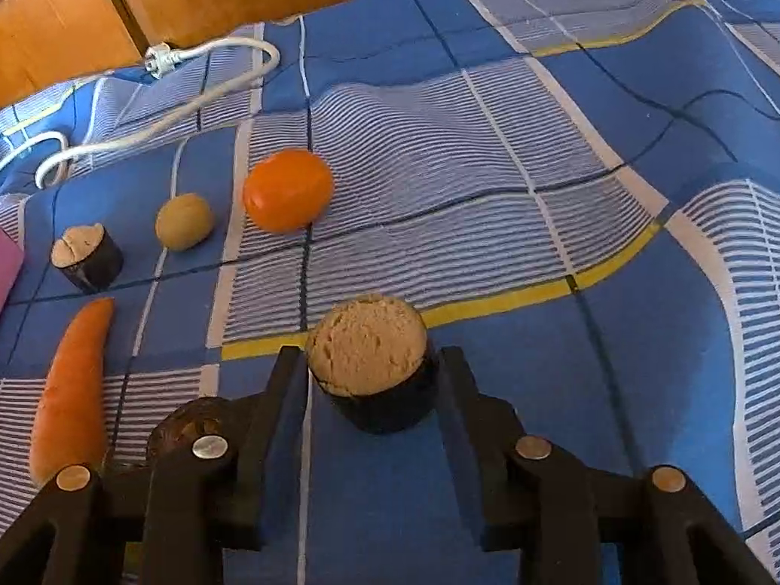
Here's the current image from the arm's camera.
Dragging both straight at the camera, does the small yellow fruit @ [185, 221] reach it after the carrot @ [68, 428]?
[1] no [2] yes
[2]
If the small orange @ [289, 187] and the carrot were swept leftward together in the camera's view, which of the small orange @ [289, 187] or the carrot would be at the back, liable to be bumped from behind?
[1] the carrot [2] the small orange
[2]
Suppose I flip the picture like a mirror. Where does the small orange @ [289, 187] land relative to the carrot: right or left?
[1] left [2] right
[1]
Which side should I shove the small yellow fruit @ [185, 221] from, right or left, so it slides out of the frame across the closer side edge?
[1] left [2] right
[2]
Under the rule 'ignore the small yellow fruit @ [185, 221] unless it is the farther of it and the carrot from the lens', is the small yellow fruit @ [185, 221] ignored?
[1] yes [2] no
[2]
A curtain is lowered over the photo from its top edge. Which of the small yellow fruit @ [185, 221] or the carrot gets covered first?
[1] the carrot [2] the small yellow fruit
[2]
